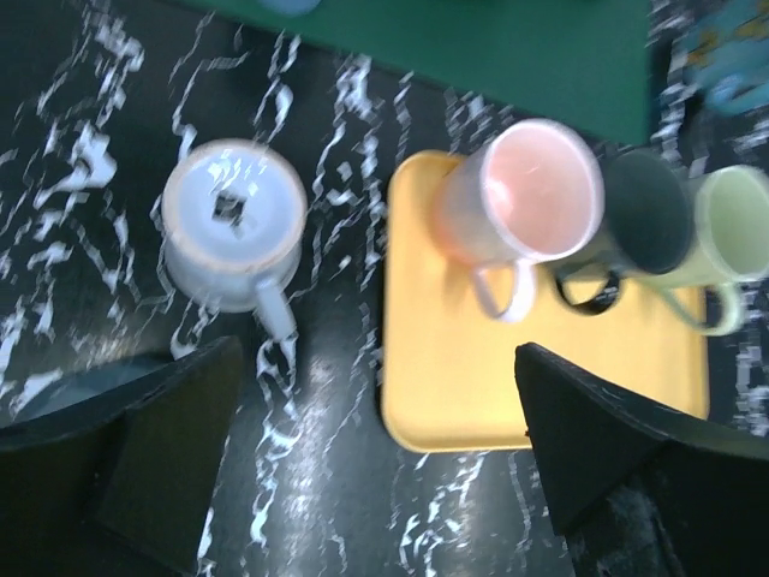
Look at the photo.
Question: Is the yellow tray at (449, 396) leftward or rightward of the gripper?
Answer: right

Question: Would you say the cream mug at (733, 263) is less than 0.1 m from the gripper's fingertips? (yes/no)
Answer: no

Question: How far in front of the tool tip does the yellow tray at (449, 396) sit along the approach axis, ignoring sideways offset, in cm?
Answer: 8.7

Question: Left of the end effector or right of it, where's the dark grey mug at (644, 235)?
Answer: right

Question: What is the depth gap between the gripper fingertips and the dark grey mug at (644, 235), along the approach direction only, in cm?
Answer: 17.1

